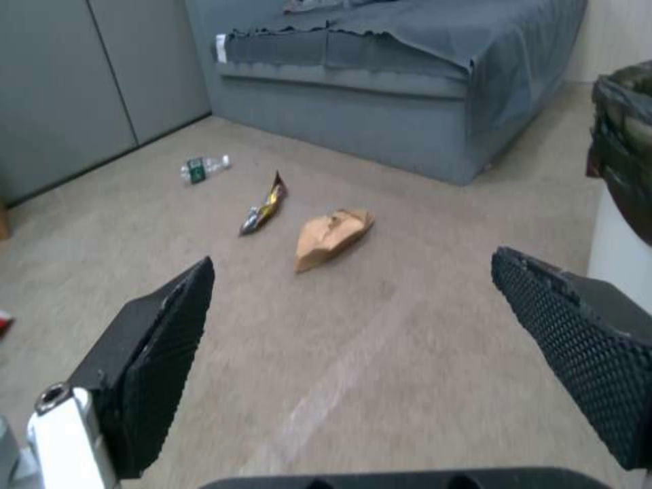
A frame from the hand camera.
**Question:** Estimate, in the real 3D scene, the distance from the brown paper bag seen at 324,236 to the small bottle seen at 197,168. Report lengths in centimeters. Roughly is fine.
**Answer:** Close to 60 cm.

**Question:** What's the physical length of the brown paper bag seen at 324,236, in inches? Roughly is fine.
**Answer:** I'd say 7 in.

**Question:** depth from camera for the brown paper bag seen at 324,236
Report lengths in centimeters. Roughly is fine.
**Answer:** Depth: 69 cm.

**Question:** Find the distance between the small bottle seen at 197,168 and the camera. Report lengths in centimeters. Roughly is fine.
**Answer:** It's about 109 cm away.

